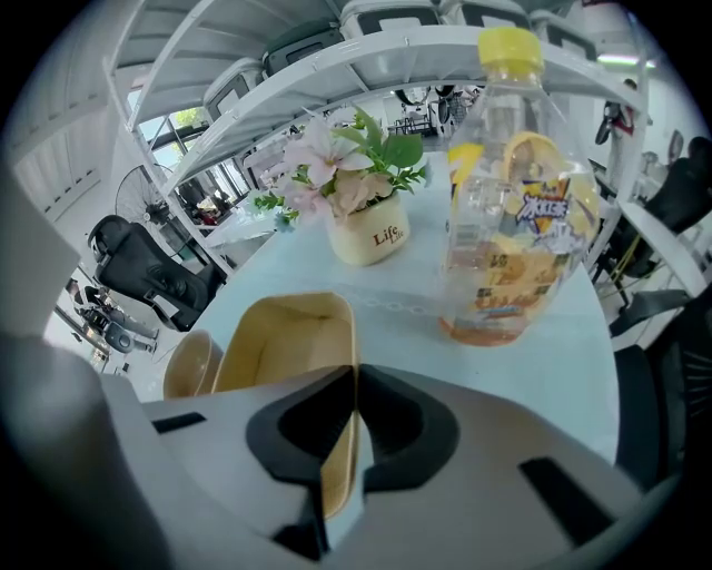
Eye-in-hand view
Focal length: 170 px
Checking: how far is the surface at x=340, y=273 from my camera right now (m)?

Depth: 0.240 meters.

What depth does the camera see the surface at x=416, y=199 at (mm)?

About 340 millimeters.

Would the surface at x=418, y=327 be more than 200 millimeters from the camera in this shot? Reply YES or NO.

NO

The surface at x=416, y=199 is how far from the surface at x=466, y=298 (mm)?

324 millimeters or so.

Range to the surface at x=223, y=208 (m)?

The depth is 3.405 meters.

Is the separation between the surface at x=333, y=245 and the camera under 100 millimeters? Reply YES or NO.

NO

